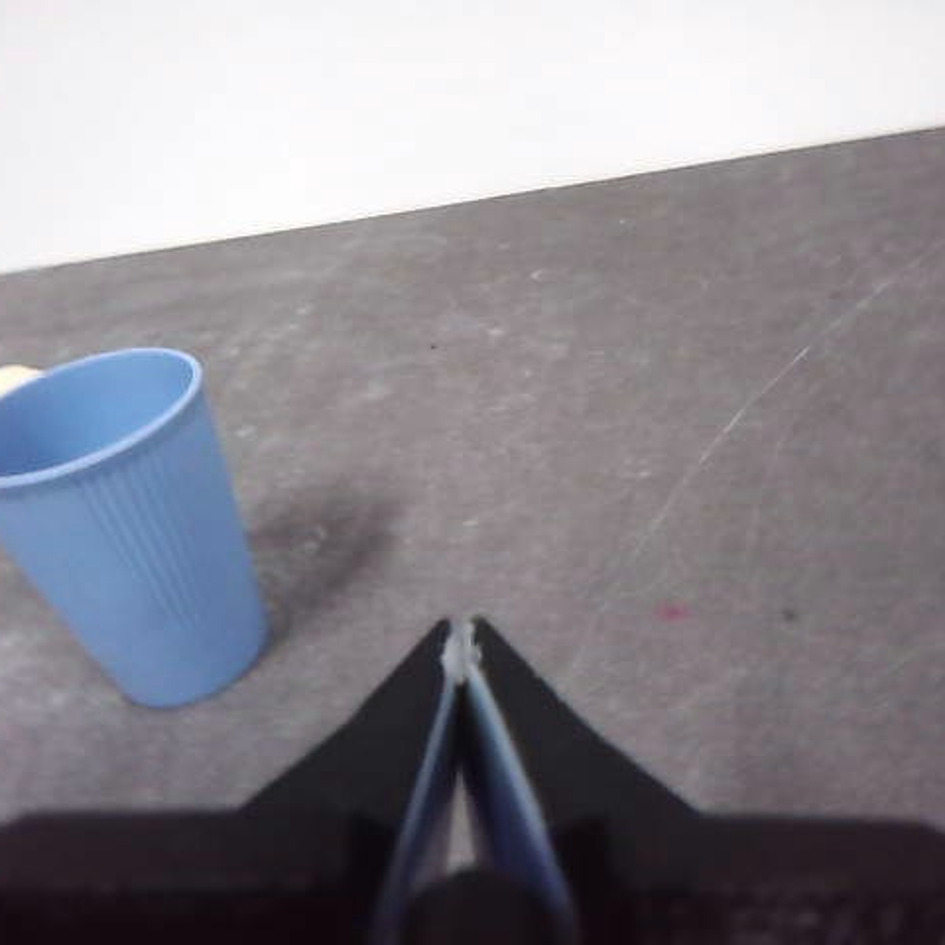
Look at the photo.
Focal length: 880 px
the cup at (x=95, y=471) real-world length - 12.1 centimeters
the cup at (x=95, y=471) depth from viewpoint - 25.0 centimeters
